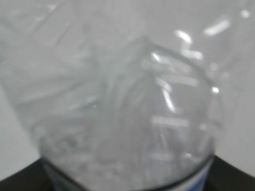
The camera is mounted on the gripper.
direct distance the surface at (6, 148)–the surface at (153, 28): 29 cm.
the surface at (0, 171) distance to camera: 28 cm.
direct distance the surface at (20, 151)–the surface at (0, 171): 4 cm.
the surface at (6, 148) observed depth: 29 cm.
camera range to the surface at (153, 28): 31 cm.
